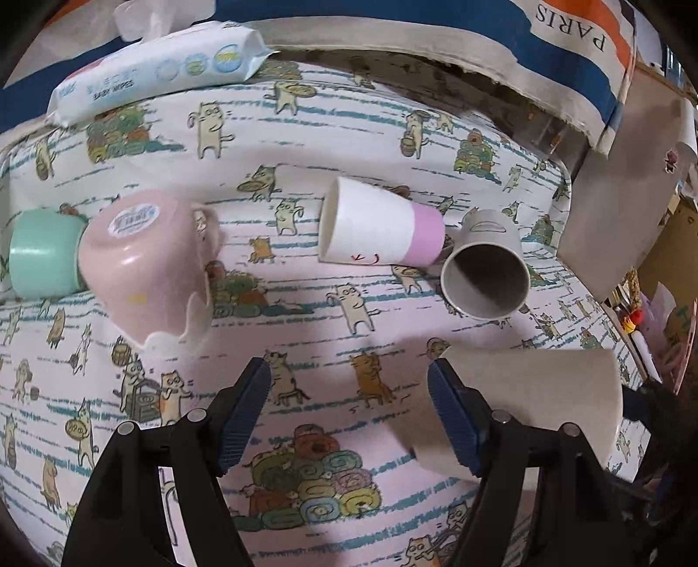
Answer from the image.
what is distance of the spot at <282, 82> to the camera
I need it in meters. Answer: approximately 0.183 m
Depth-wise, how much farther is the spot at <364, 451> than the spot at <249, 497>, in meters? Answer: approximately 0.035 m
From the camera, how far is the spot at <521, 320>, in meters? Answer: approximately 0.258 m
